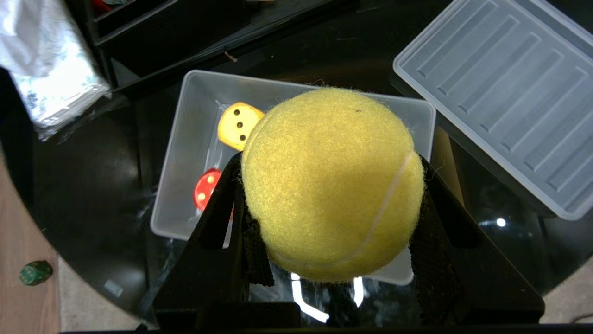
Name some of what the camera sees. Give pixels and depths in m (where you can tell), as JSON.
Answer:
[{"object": "clear box", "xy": [185, 153]}, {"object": "green die", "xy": [35, 272], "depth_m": 0.820}]

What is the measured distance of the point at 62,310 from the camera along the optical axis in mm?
824

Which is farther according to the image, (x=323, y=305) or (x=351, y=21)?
(x=351, y=21)

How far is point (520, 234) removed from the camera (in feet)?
1.119

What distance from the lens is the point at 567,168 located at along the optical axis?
34.1cm

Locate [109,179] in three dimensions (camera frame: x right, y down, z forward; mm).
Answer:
(-252, 17, 411)

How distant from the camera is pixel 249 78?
0.336 m

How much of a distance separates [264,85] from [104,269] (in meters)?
0.317

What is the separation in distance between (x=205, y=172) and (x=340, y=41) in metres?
0.241

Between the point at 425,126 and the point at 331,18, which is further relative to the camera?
the point at 331,18

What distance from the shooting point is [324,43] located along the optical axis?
1.306 feet

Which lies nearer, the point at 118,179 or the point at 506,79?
the point at 506,79

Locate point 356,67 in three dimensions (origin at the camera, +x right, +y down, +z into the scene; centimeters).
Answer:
(8.0, -12.8, 39.1)

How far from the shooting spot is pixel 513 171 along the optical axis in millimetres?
348

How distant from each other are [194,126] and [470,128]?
0.330 m

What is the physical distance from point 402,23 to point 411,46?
37mm

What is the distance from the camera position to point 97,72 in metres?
0.414

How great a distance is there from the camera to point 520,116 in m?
0.356
